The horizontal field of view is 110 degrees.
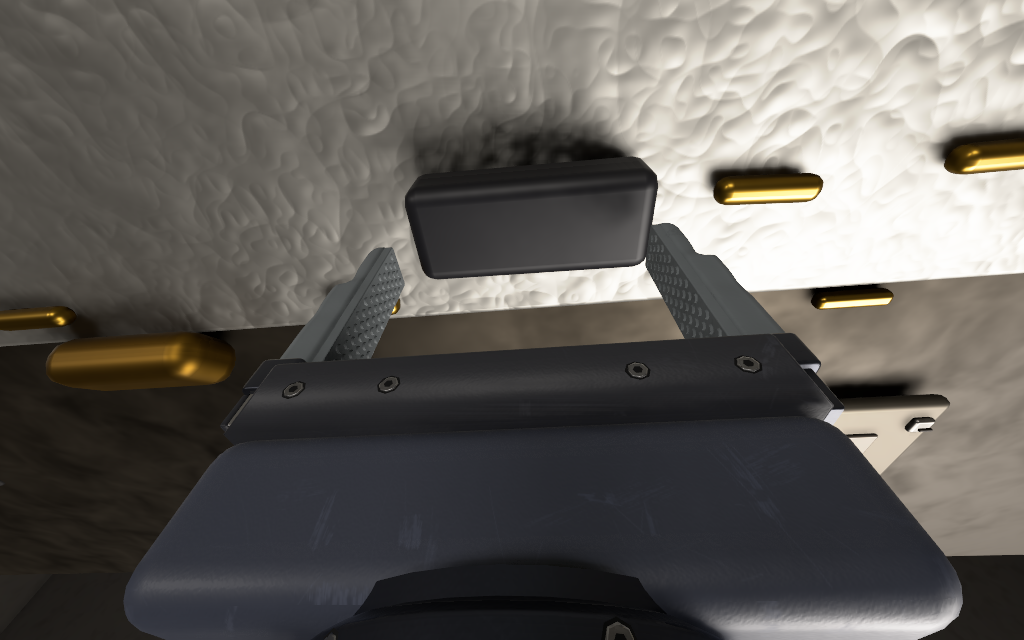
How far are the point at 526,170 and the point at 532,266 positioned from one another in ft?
0.152

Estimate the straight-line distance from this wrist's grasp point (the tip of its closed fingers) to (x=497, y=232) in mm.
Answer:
22

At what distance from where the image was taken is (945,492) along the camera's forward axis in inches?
16.41

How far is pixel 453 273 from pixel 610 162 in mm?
95

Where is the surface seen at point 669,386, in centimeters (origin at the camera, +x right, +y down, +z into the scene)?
(2.9, 1.2, 6.7)

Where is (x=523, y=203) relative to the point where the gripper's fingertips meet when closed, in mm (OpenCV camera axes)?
(2, -25, 5)

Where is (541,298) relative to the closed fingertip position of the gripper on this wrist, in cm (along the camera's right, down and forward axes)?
(1.6, 1.4, 8.0)

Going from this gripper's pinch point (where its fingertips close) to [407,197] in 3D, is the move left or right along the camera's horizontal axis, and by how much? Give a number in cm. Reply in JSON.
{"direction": "left", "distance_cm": 5.2}

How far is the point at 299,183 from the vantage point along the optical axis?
196 millimetres

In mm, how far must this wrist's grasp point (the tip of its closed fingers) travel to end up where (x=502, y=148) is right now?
64

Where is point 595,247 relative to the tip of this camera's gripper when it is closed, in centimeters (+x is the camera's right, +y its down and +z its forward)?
(3.8, -0.7, 1.8)

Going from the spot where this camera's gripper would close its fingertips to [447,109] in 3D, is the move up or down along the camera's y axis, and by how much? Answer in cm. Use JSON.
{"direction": "up", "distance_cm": 7.3}

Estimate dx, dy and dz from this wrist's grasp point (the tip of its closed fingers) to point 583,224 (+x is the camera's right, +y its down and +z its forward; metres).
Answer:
(0.030, -0.017, 0.010)

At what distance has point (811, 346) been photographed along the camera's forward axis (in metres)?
0.282

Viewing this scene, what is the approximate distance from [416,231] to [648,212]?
111mm

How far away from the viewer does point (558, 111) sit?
0.569ft

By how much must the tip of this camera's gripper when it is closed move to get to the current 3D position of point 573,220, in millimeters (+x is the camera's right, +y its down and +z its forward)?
(25, -18, 9)

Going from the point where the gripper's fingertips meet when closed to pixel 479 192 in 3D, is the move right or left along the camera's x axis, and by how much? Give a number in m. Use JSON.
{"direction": "left", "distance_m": 0.018}

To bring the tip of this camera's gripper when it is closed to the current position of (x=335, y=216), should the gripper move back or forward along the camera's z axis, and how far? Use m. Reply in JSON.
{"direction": "forward", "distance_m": 0.046}

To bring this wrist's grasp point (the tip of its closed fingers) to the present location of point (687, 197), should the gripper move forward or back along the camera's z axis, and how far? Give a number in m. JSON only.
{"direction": "forward", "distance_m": 0.037}
